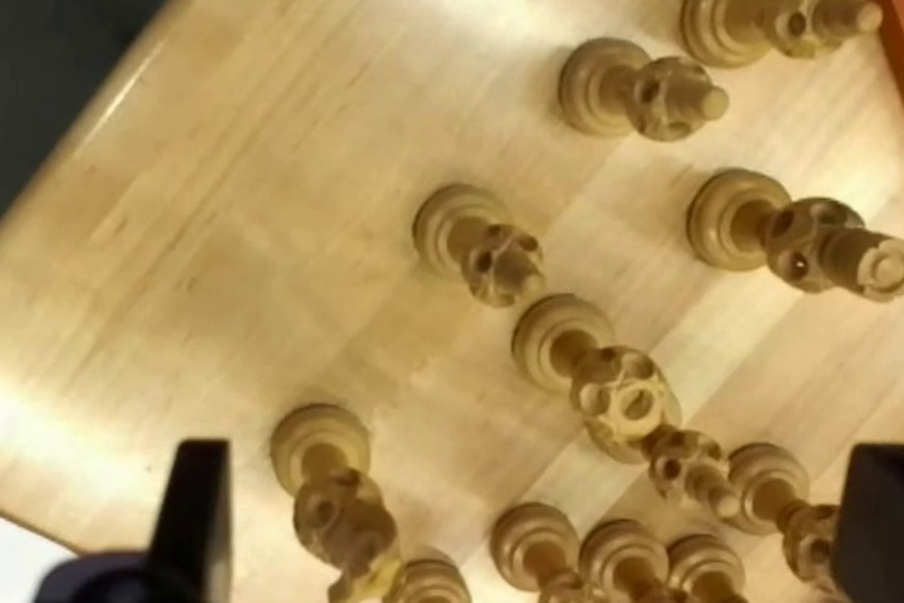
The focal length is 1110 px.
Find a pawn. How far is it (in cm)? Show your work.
Position in the image: (753, 228)
Endpoints: (789, 282), (817, 198)
Size in pixels = √((817 − 789)² + (282 − 198)²) = 89 px
Real size ≈ 2.3 cm
Distance = focal length × real size / size in pixels = 1110 × 2.3 / 89 = 28.7 cm
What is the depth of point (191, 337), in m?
0.33
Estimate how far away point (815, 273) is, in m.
0.28
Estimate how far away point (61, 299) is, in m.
0.32
